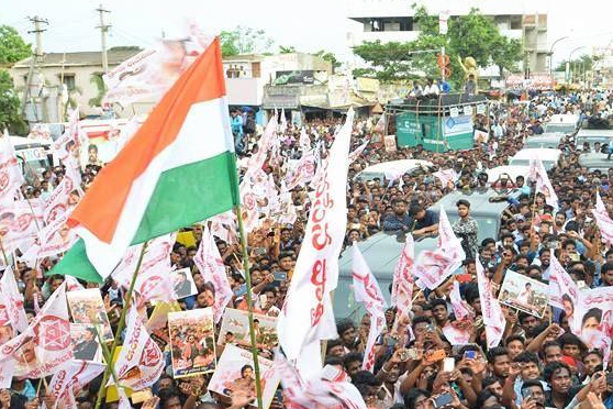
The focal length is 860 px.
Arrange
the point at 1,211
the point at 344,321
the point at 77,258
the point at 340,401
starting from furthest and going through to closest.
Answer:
the point at 1,211
the point at 344,321
the point at 77,258
the point at 340,401

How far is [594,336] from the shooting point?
6.94 meters

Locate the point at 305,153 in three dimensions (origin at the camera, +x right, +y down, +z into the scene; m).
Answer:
(0.00, -0.99, 16.82)

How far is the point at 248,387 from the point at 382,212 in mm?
9367

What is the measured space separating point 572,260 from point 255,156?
15.2 feet

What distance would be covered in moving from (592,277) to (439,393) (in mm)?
5287

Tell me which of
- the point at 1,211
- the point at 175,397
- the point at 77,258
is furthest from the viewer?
the point at 1,211

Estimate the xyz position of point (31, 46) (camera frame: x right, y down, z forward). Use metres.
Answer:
(-17.78, -10.22, 57.24)

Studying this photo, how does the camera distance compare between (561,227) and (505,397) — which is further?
(561,227)

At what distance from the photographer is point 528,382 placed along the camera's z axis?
18.7 ft

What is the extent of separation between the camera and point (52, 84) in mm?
46046

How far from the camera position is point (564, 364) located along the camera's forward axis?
20.3 ft

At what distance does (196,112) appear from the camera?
473 centimetres

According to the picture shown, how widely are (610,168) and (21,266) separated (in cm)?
1620

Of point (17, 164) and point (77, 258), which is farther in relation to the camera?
point (17, 164)

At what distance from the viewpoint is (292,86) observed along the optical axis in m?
41.8

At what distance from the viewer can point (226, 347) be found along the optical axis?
5932 mm

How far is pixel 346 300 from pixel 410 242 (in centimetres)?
136

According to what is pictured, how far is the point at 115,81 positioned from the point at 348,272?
10.1 feet

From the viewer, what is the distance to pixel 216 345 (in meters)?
7.37

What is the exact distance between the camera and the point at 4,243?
32.5 feet

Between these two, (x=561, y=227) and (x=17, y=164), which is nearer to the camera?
(x=17, y=164)

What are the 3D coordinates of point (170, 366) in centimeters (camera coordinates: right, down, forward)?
(-120, 144, 775)
